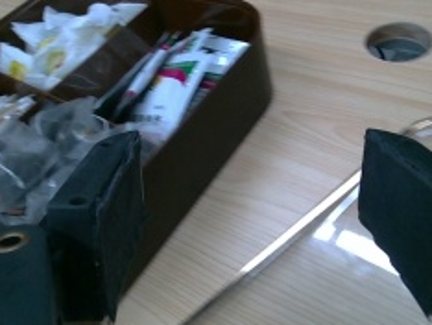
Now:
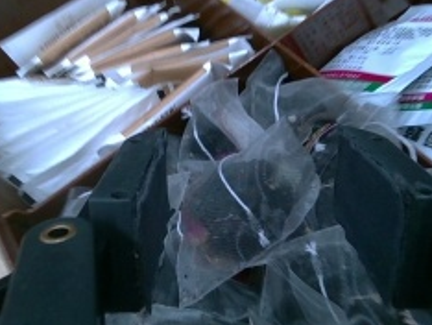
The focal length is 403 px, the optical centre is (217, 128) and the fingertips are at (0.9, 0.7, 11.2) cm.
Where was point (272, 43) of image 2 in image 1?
[46, 95]
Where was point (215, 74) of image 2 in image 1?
[11, 120]
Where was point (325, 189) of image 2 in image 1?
[63, 155]
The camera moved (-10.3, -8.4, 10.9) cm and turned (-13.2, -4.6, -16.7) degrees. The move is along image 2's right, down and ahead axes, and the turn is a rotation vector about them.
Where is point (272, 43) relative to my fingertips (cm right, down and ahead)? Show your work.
Match in image 1: (46, 95)
Lens distortion: small
Without the rotation = (46, 95) rotated by (13.2, 4.6, 16.7) degrees = (104, -44)
Shift in x = 104 − 272 = -168 px
Pixels from centre = 104 − 217 = -113 px
Depth = (focal length × move right − pixels from centre × move ahead) ÷ shift = (403 × (-10.3) − (-113) × 10.9) ÷ (-168) = (-4150.9 − (-1231.7)) ÷ (-168) = -2919.2 ÷ (-168) = 17.4 cm
Right of the camera = (x − centre x) × depth ÷ focal length = (272 − 217) × 17.4 ÷ 403 = 2.4 cm
Down from the camera = (y − centre y) × depth ÷ focal length = (43 − 128) × 17.4 ÷ 403 = -3.7 cm
From the fingertips = (right, down, depth) − fingertips = (2.4, -3.7, 17.4) − (0.9, 0.7, 11.2) = (1.5, -4.4, 6.2) cm
Between the fingers? no
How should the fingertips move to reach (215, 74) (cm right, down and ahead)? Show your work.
Match in image 1: (11, 120)
Lens distortion: small
Without the rotation = (11, 120) rotated by (13.2, 4.6, 16.7) degrees = (66, -28)
Shift in x = 66 − 215 = -149 px
Pixels from centre = 66 − 217 = -151 px
Depth = (focal length × move right − pixels from centre × move ahead) ÷ shift = (403 × (-10.3) − (-151) × 10.9) ÷ (-149) = (-4150.9 − (-1645.9)) ÷ (-149) = -2505 ÷ (-149) = 16.8 cm
Right of the camera = (x − centre x) × depth ÷ focal length = (215 − 217) × 16.8 ÷ 403 = -0.1 cm
Down from the camera = (y − centre y) × depth ÷ focal length = (74 − 128) × 16.8 ÷ 403 = -2.3 cm
From the fingertips = (right, down, depth) − fingertips = (-0.1, -2.3, 16.8) − (0.9, 0.7, 11.2) = (-1.0, -3.0, 5.6) cm
Between the fingers? no
